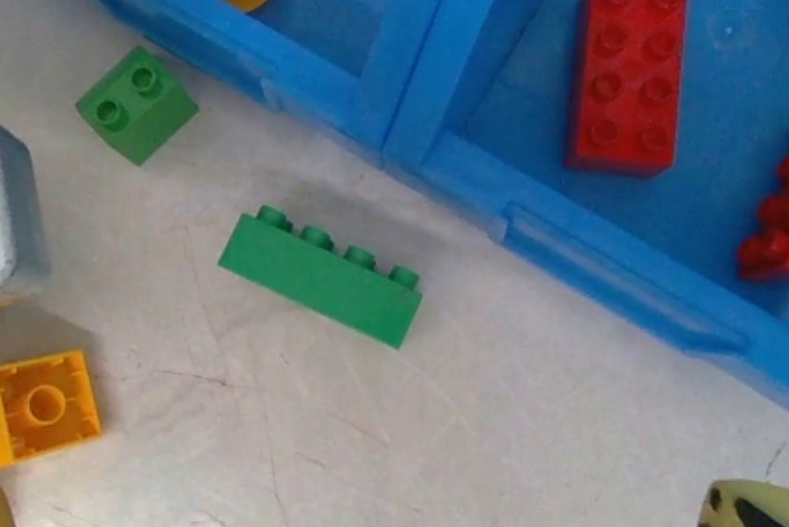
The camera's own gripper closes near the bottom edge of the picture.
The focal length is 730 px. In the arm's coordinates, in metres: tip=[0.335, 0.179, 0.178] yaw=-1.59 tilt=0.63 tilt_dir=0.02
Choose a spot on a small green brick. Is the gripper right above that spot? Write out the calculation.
Small green brick: at (138, 105)
Where the gripper would land: (368, 429)
Offset right in the image ≈ -0.075 m
Offset up in the image ≈ 0.109 m
Image right, in the arm's axes = (cos(yaw), sin(yaw)) = (cos(-1.59), sin(-1.59)) = (-0.019, -1.000)
Image up, in the arm's axes = (-sin(yaw), cos(yaw)) = (1.000, -0.019)
Move = offset right × image right + offset up × image up = -0.075 × (-0.019, -1.000) + 0.109 × (1.000, -0.019) = (0.110, 0.073) m
New position = tip + move = (0.335, 0.179) + (0.110, 0.073) = (0.445, 0.252) m
Distance to move = √(0.110² + 0.073²) = 0.132 m
Lined up (within 0.02 m)? 0.132 ≥ 0.02, so no
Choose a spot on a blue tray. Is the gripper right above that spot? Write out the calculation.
Blue tray: at (415, 38)
Where the gripper would land: (368, 429)
Offset right in the image ≈ 0.013 m
Offset up in the image ≈ 0.095 m
Image right, in the arm's axes = (cos(yaw), sin(yaw)) = (cos(-1.59), sin(-1.59)) = (-0.019, -1.000)
Image up, in the arm's axes = (-sin(yaw), cos(yaw)) = (1.000, -0.019)
Move = offset right × image right + offset up × image up = 0.013 × (-0.019, -1.000) + 0.095 × (1.000, -0.019) = (0.095, -0.015) m
New position = tip + move = (0.335, 0.179) + (0.095, -0.015) = (0.430, 0.164) m
Distance to move = √(0.095² + (-0.015)²) = 0.096 m
Lined up (within 0.02 m)? 0.096 ≥ 0.02, so no
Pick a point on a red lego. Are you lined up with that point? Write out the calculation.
Red lego: at (635, 15)
Where the gripper would land: (368, 429)
Offset right in the image ≈ 0.091 m
Offset up in the image ≈ 0.135 m
Image right, in the arm's axes = (cos(yaw), sin(yaw)) = (cos(-1.59), sin(-1.59)) = (-0.019, -1.000)
Image up, in the arm's axes = (-sin(yaw), cos(yaw)) = (1.000, -0.019)
Move = offset right × image right + offset up × image up = 0.091 × (-0.019, -1.000) + 0.135 × (1.000, -0.019) = (0.133, -0.094) m
New position = tip + move = (0.335, 0.179) + (0.133, -0.094) = (0.468, 0.085) m
Distance to move = √(0.133² + (-0.094)²) = 0.163 m
Lined up (within 0.02 m)? 0.163 ≥ 0.02, so no
